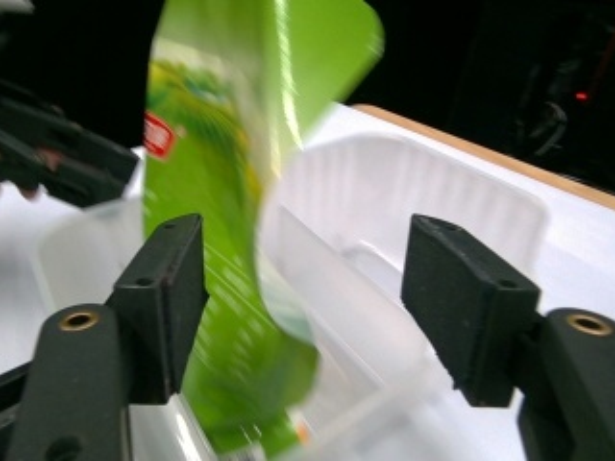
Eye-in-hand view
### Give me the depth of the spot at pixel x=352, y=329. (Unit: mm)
257

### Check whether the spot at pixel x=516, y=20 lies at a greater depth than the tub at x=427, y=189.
Yes.

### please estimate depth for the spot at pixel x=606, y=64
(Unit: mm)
1667

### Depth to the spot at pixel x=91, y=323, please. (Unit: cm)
6

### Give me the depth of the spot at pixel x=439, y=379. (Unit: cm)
23

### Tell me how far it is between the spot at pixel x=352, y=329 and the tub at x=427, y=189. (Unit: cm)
11

